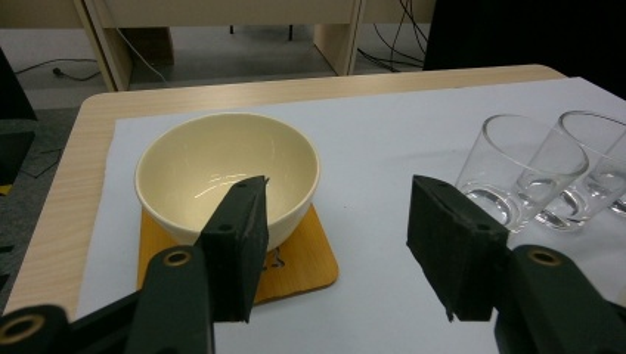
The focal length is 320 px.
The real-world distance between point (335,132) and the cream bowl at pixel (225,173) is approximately 15.0 cm.
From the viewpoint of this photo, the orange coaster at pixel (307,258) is 24.4 cm away.
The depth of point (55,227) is 27.1 cm.
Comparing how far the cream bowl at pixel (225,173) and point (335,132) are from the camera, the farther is point (335,132).
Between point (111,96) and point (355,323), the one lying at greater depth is point (111,96).
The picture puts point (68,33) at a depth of 202.2 cm.
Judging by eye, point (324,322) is 21.5 cm from the camera.
